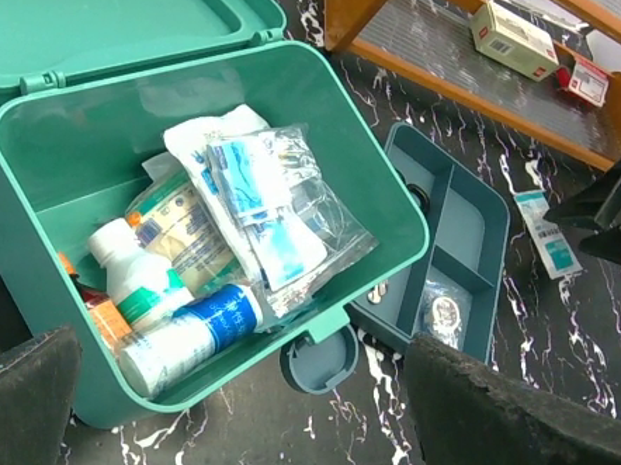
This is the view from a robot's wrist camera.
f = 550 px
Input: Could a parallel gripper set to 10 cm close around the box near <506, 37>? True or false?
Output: True.
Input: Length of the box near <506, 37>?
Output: 12.6 cm.
